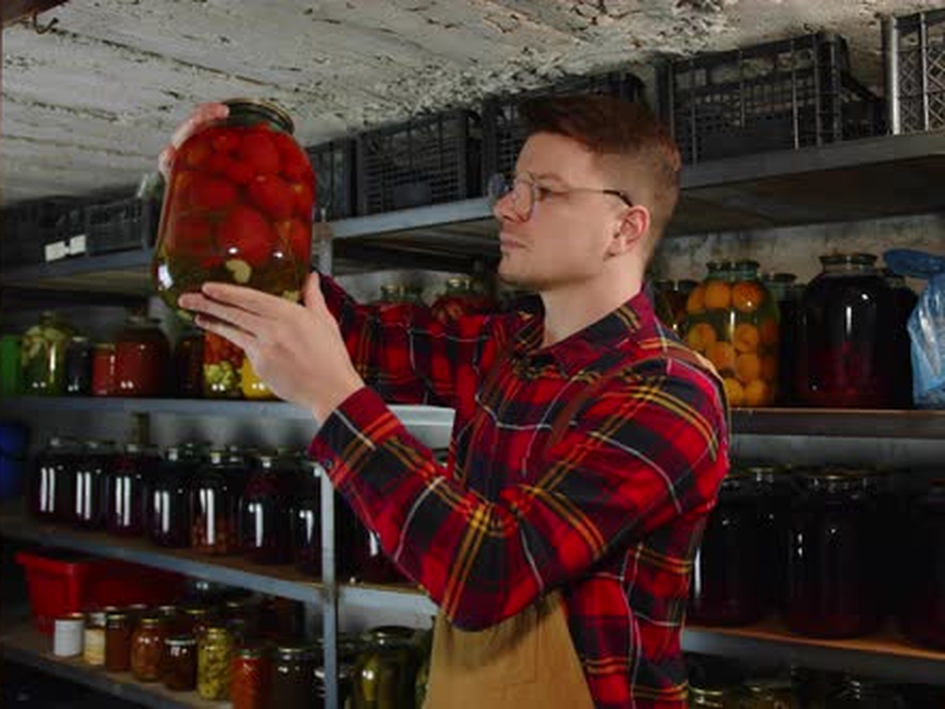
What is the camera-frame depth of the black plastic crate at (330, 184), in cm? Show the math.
Edge pixels: (329, 141), (343, 218)
Actual span parallel to the image plane: about 20.8 cm
Apparent span = sqrt((343 - 329)^2 + (218 - 141)^2) = 78 px
Focal length: about 960 px
Distance = focal length * actual span / apparent span = 960 * 20.8 / 78 = 256.0 cm
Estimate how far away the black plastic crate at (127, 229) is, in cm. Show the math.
Edge pixels: (86, 224), (157, 224)
Actual span parallel to the image plane: about 21.5 cm
Apparent span = 157 - 86 = 71 px
Distance = focal length * actual span / apparent span = 960 * 21.5 / 71 = 290.7 cm
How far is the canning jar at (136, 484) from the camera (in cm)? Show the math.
Edge pixels: (139, 444), (122, 534)
Actual span parallel to the image plane: about 28.3 cm
Apparent span = sqrt((139 - 122)^2 + (534 - 444)^2) = 92 px
Distance = focal length * actual span / apparent span = 960 * 28.3 / 92 = 295.3 cm
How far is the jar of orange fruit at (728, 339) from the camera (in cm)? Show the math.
Edge pixels: (733, 260), (733, 406)
Actual span parallel to the image plane: about 26.9 cm
Apparent span = 406 - 260 = 146 px
Distance = focal length * actual span / apparent span = 960 * 26.9 / 146 = 176.9 cm
